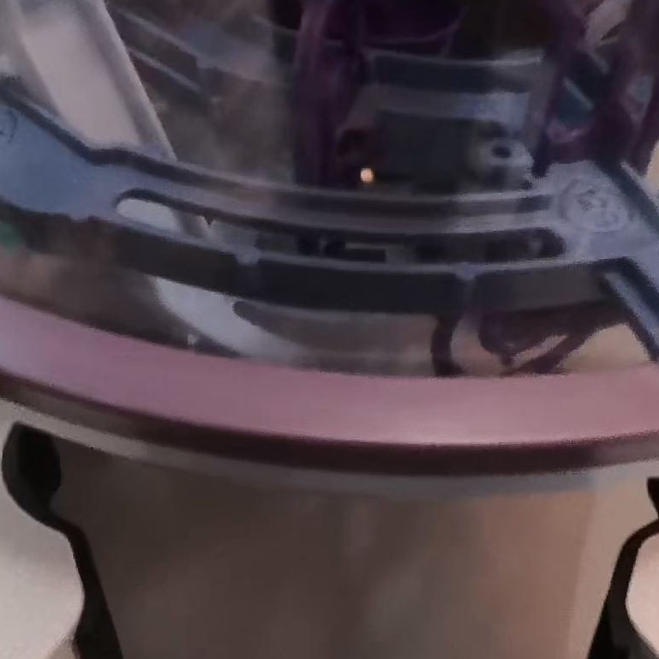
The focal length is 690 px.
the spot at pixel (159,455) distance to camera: 61 mm.
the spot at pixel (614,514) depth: 182 mm.
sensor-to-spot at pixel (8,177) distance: 64 mm.
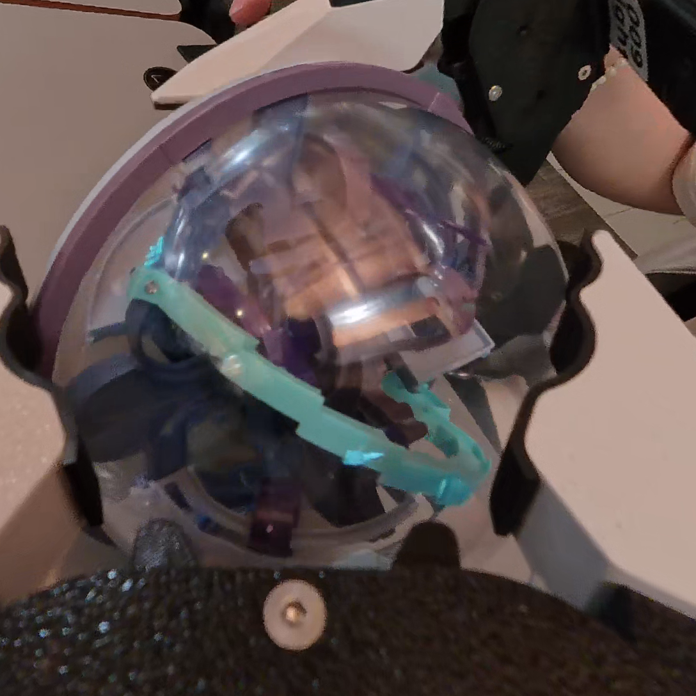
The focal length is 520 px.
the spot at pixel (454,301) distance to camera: 121 mm.
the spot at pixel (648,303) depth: 103 mm.
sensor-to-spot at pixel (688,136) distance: 350 mm.
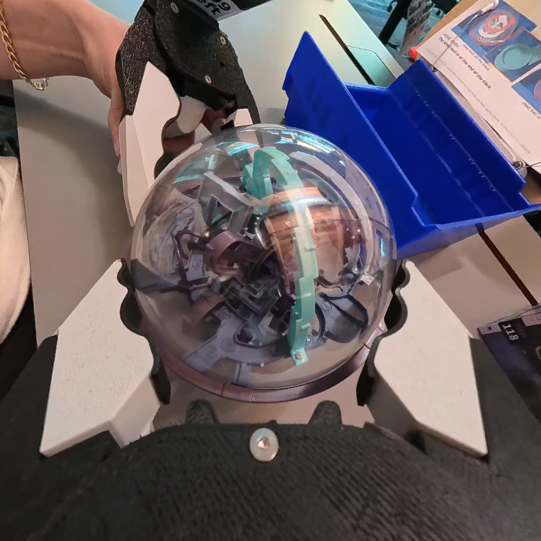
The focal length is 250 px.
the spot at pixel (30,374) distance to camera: 64 mm.
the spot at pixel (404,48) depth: 2210 mm.
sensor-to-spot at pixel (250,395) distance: 117 mm.
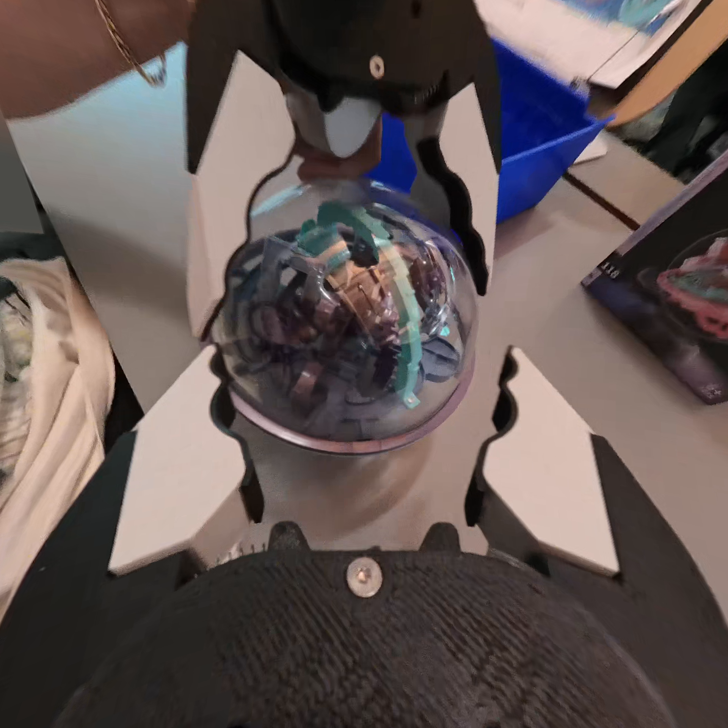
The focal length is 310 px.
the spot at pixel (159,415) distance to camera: 86 mm.
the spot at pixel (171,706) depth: 38 mm.
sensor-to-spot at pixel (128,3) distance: 156 mm.
